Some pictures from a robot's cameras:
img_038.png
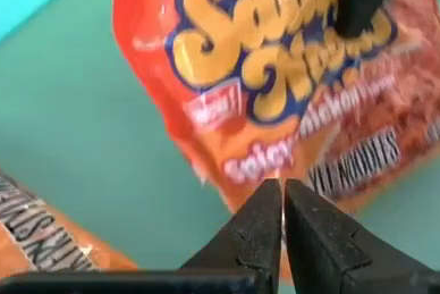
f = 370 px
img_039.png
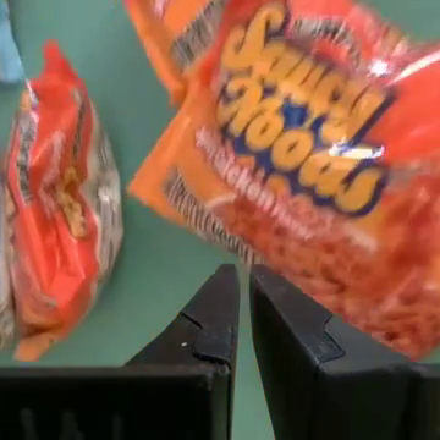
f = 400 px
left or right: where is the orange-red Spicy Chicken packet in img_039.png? right
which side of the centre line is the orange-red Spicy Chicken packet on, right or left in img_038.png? right
